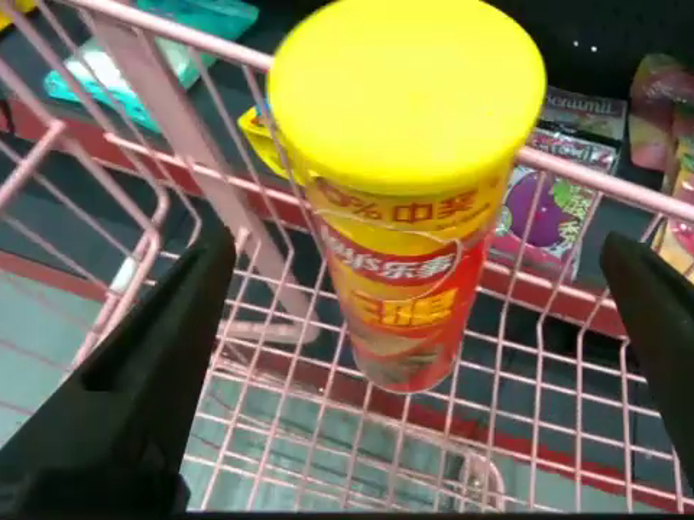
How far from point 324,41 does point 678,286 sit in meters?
0.107

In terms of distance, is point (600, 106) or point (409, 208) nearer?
point (409, 208)

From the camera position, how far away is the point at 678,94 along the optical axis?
509 millimetres

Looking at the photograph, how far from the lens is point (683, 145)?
0.473 m

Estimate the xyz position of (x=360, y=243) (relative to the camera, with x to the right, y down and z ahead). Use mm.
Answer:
(4, -5, 139)

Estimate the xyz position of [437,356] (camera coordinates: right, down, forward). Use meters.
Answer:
(0.044, 0.046, 0.222)

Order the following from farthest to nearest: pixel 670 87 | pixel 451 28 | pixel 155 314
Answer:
1. pixel 670 87
2. pixel 451 28
3. pixel 155 314

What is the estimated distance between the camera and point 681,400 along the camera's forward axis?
3.47 inches

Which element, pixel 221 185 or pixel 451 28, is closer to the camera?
pixel 451 28

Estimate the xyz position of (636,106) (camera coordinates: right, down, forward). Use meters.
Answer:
(0.339, -0.180, 0.527)

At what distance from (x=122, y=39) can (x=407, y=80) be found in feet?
0.593

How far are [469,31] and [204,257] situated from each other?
3.60 inches

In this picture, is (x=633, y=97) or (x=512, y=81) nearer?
(x=512, y=81)

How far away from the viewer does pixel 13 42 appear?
56.7cm

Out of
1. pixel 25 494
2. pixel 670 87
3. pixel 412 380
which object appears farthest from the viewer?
pixel 670 87

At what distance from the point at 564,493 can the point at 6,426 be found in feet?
3.198

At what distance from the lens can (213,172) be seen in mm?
323

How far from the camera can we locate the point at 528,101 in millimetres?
115

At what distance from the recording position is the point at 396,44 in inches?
5.01

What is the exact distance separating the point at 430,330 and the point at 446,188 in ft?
0.294

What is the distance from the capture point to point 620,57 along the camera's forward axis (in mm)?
508

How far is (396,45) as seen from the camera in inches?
5.00

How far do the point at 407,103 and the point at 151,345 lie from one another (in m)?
0.081
